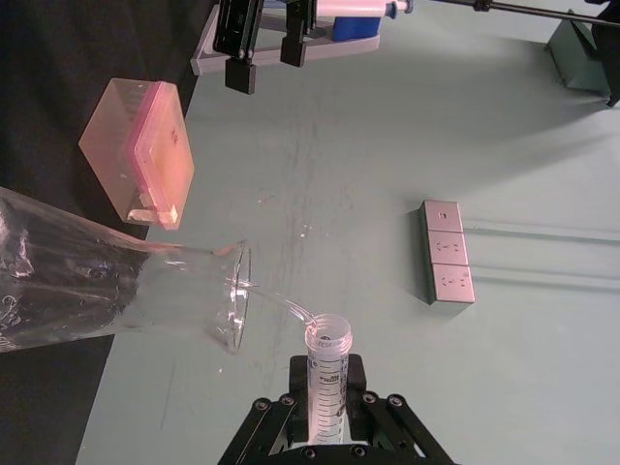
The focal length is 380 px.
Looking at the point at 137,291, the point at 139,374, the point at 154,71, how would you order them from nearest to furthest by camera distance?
1. the point at 137,291
2. the point at 154,71
3. the point at 139,374

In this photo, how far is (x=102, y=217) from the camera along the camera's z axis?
13.44 inches

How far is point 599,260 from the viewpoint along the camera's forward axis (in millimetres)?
941

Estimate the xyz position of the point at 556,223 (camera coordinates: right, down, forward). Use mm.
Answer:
(646, -26, 986)

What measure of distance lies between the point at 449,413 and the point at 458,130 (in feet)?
2.556

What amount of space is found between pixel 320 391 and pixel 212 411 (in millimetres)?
627

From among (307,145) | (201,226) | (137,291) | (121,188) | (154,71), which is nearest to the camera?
(137,291)

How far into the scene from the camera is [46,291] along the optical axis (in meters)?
0.136

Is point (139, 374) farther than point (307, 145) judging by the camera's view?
No

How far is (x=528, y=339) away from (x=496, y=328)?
7.1 cm

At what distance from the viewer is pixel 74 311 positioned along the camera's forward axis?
0.446ft

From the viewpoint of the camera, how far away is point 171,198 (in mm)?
358

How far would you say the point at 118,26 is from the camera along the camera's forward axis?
33.6 cm

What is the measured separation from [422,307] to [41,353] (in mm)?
719

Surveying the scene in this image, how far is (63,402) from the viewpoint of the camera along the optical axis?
306 millimetres

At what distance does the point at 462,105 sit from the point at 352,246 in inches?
25.13

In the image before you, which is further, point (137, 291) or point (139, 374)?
point (139, 374)

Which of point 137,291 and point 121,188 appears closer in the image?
point 137,291

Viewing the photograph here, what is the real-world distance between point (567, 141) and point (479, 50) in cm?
45.2

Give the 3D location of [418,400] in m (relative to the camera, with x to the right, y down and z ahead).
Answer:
(0.214, 0.325, 0.736)

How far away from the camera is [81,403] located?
336mm

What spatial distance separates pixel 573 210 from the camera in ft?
3.318

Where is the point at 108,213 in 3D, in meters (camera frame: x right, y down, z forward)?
(-0.185, -0.018, 0.353)
